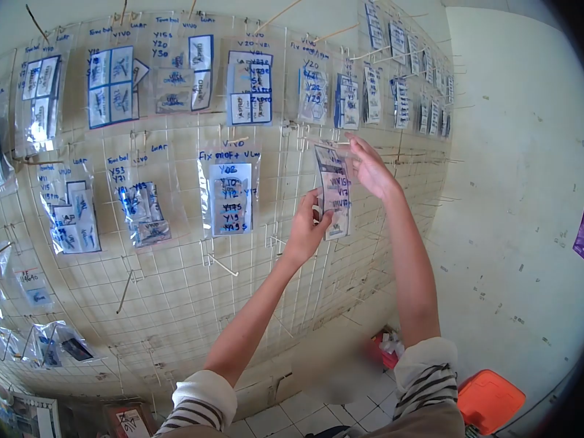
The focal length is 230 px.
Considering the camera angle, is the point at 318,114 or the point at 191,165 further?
the point at 318,114

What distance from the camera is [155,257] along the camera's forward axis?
393mm

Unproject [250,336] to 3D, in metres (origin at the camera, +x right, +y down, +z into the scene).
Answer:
(-0.057, 0.174, 0.295)

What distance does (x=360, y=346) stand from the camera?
140.8 centimetres

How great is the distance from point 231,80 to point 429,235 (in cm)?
157.6

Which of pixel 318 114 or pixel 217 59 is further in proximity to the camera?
pixel 318 114

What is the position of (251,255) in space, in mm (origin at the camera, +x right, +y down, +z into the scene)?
(-101, 92, 555)

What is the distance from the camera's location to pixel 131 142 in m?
0.289

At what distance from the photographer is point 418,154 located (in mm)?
876

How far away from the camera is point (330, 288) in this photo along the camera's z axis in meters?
0.873

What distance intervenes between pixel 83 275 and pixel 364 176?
62.1cm

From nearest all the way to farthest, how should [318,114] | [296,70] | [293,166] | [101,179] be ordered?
[101,179]
[296,70]
[318,114]
[293,166]

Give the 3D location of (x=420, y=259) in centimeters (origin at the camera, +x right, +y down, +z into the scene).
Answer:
(19.8, 6.4, 30.1)

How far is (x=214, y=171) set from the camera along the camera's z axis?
0.390 m

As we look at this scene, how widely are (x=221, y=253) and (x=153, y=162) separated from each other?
0.880 ft

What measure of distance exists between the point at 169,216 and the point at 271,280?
0.751 feet

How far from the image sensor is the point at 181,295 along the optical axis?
0.498 meters

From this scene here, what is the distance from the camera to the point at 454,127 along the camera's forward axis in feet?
3.435

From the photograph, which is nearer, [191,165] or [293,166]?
[191,165]

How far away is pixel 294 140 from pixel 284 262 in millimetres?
289

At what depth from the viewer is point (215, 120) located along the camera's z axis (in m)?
0.368

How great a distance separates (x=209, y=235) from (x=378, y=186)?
34.8cm

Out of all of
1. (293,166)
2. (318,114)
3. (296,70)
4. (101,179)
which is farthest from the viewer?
(293,166)
